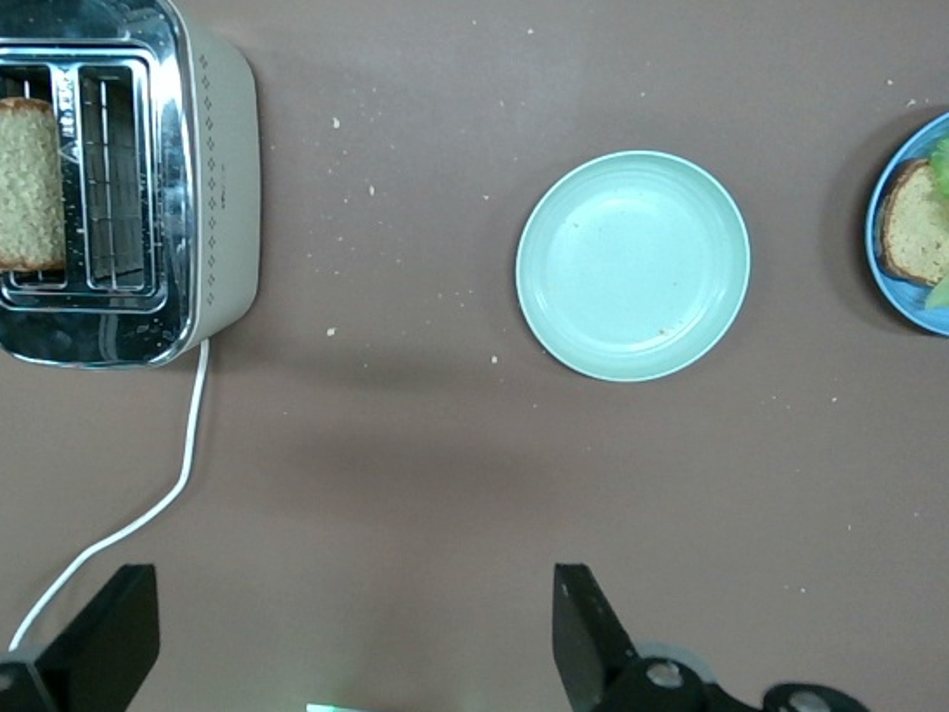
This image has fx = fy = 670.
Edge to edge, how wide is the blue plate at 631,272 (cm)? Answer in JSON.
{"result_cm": 19.8}
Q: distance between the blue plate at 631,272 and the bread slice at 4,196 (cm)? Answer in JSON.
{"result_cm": 48.3}
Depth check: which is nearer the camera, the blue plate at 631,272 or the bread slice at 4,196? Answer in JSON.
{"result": "bread slice"}
